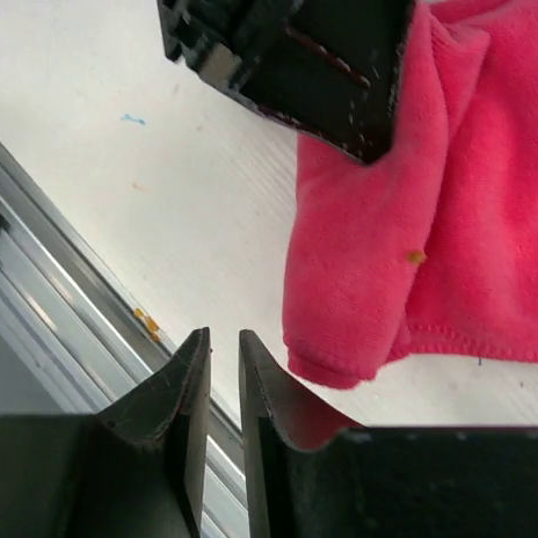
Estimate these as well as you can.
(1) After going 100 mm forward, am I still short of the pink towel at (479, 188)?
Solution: no
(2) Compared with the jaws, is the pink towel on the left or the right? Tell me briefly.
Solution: I'd say right.
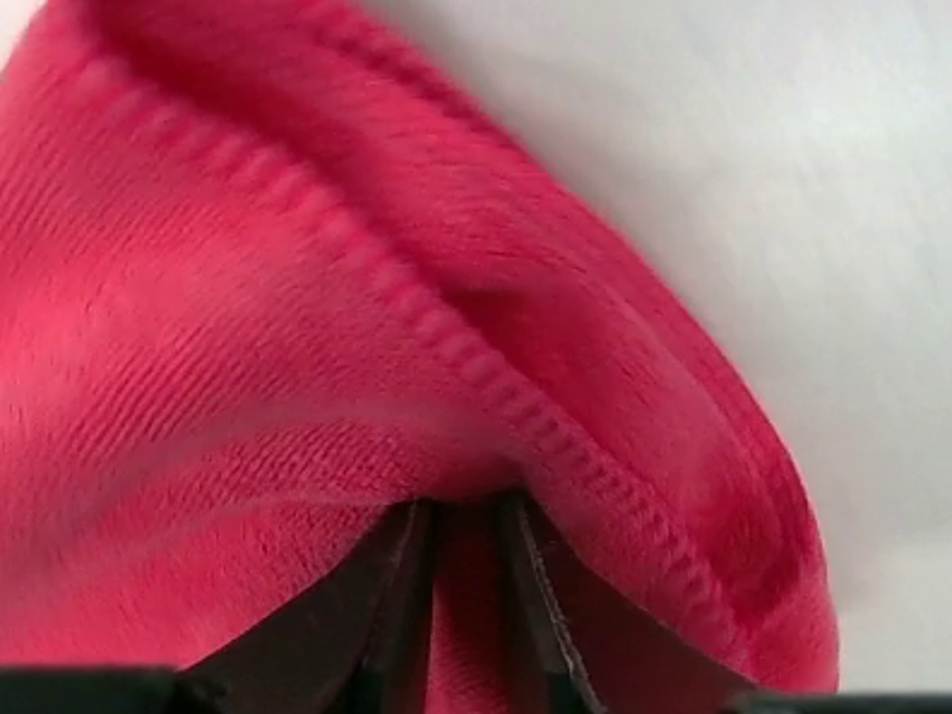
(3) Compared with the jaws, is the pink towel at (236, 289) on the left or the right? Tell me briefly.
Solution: I'd say left.
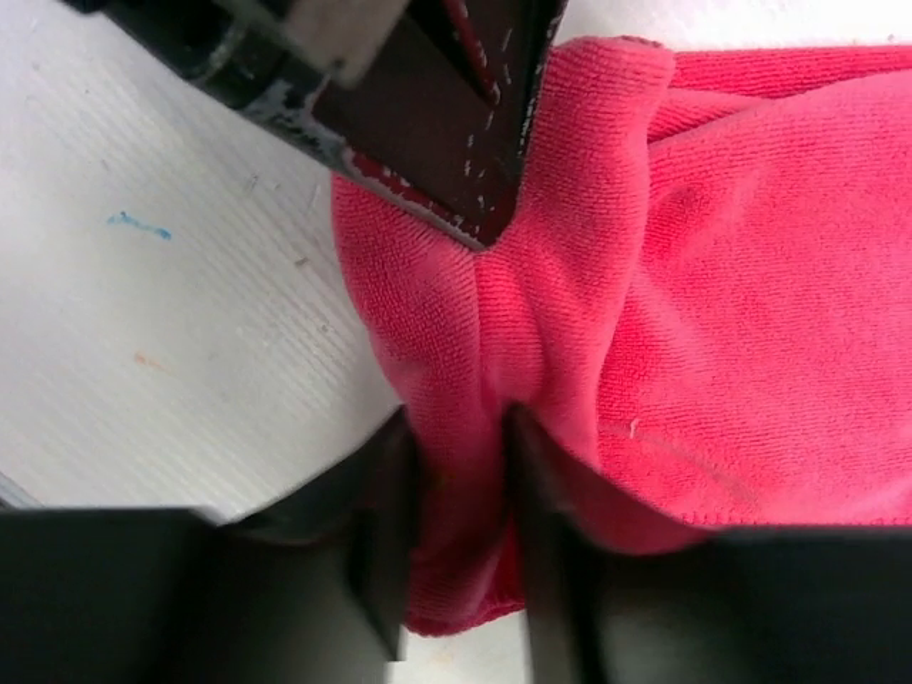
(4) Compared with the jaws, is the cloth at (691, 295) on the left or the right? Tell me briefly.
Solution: I'd say right.
